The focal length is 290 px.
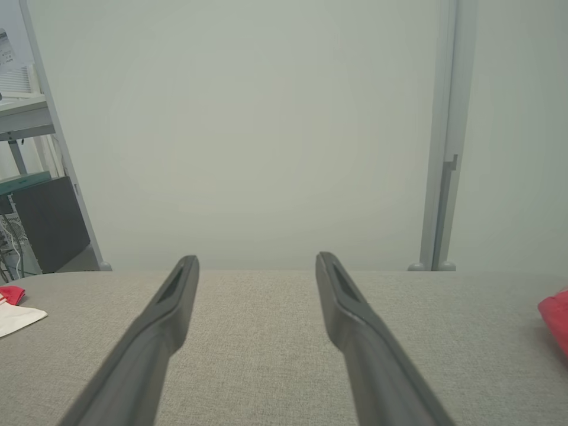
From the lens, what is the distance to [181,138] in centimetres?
74.5

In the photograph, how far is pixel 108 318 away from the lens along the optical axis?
36.6cm

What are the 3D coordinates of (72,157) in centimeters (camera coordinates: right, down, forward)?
(-61.5, -16.5, 80.2)

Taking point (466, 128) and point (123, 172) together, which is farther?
point (123, 172)

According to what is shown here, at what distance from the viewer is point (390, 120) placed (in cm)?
67.3

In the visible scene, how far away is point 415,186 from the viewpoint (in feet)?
2.31

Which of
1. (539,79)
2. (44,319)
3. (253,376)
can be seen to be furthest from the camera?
(539,79)

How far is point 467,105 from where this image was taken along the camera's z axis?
64.5 cm

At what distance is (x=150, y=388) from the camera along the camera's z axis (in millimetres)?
60

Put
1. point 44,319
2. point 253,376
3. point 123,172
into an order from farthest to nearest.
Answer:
point 123,172 > point 44,319 > point 253,376

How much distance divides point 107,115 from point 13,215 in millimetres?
982

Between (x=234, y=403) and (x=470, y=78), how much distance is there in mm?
712

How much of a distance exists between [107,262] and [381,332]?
3.396ft

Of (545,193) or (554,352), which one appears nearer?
(554,352)

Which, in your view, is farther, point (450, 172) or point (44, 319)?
point (450, 172)

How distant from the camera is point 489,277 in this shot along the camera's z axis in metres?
0.45

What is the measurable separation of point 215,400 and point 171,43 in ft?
2.43

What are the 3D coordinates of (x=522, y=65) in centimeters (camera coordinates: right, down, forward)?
(45.4, -28.0, 61.1)

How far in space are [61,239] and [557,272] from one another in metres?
2.08

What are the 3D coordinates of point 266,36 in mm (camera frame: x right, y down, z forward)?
(-40, -379, 656)

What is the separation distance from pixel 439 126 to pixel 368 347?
0.70 meters

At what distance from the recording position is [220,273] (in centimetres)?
50.8

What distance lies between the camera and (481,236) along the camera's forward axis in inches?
28.14
